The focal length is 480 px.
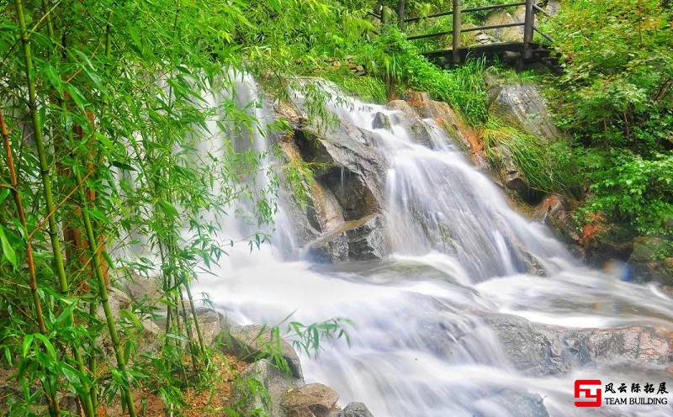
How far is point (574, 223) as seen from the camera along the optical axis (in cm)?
779

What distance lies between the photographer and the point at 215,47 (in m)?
2.33

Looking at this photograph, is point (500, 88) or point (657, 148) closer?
point (657, 148)

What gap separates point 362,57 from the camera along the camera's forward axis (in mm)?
8898

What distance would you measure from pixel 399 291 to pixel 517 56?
782cm

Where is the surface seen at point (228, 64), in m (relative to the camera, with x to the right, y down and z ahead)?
(-0.57, -0.76, 2.53)

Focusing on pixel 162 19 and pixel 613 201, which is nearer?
pixel 162 19

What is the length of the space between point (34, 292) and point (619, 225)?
8024 millimetres

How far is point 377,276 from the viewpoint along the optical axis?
18.2 feet

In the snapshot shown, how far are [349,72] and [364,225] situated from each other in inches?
163

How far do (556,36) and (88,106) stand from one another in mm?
9497

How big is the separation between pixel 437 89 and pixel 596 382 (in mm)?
6971

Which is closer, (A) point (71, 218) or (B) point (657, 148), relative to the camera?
(A) point (71, 218)

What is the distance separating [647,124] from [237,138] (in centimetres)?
639

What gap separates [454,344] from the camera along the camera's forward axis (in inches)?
164

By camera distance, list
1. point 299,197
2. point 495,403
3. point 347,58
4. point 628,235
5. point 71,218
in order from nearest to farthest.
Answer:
point 71,218 → point 495,403 → point 299,197 → point 628,235 → point 347,58

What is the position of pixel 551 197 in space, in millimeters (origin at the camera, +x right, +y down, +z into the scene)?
(3644, -193, 8180)

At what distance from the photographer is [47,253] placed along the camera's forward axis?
1565mm

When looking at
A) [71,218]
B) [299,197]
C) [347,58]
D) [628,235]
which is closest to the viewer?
[71,218]

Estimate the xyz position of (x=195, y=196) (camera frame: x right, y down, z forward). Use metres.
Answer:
(-0.70, -0.06, 2.38)

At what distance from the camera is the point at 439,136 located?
8.62m

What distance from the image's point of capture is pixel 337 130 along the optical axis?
7191 mm

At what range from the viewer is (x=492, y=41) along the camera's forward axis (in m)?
13.7
